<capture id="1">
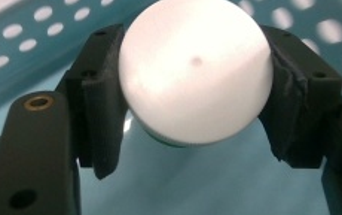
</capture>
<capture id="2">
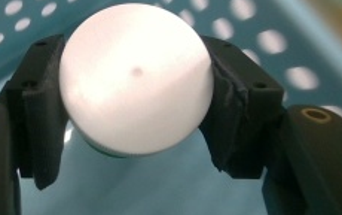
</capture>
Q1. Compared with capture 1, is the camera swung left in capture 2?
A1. no

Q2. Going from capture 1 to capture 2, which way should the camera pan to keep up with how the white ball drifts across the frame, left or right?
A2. left

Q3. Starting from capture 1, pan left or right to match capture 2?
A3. right

